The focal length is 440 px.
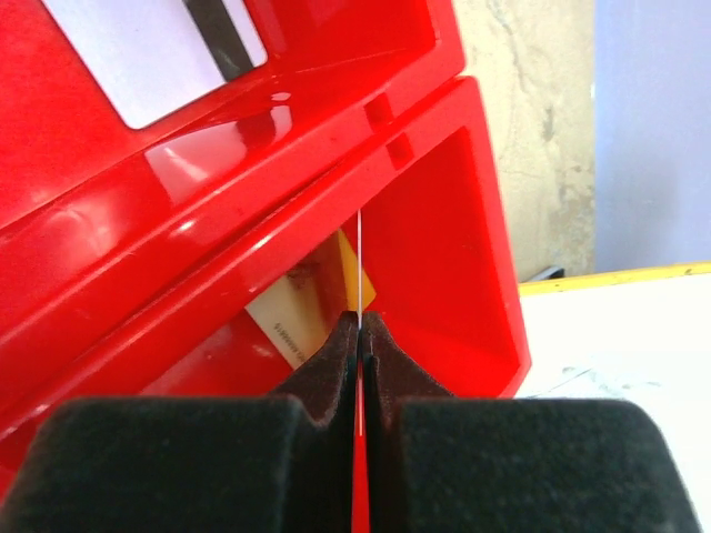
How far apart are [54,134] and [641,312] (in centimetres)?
27.6

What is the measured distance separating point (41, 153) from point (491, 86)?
21.8cm

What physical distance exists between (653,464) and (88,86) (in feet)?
0.482

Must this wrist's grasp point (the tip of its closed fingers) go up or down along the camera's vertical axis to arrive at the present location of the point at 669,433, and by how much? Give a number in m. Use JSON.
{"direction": "down", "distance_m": 0.093}

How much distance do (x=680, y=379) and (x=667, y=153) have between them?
0.167 meters

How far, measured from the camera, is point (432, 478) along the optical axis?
0.030 metres

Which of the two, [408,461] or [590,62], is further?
[590,62]

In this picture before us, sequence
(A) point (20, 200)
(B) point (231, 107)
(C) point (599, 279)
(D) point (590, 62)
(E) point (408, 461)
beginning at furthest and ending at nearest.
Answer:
(D) point (590, 62) → (C) point (599, 279) → (B) point (231, 107) → (A) point (20, 200) → (E) point (408, 461)

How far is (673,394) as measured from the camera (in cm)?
27.6

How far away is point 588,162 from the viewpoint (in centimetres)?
34.5

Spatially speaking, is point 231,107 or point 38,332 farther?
point 231,107

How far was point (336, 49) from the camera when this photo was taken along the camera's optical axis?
0.127 meters

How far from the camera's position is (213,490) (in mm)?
30

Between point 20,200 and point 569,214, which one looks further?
point 569,214

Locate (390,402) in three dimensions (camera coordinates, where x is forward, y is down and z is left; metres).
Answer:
(0.073, 0.022, -0.005)

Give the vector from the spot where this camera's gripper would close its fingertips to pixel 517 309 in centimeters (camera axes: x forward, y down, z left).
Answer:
(0.4, -0.3, -5.5)

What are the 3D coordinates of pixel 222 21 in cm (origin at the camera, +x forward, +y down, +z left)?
(13.8, -8.0, 4.5)

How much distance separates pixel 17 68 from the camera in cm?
11.0

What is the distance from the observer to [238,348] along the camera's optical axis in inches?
6.67

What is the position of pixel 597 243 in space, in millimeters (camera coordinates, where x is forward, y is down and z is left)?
(397, -26, -215)

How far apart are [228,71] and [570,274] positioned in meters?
0.321

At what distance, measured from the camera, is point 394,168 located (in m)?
0.100

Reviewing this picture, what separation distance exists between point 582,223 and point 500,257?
0.264 m

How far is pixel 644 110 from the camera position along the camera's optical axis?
0.319 metres

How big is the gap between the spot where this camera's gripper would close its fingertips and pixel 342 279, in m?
0.041

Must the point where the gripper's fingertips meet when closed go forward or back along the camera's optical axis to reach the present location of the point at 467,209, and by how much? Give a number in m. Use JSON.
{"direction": "back", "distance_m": 0.018}

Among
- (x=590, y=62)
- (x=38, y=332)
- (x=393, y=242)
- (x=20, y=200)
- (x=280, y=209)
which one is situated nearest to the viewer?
(x=38, y=332)
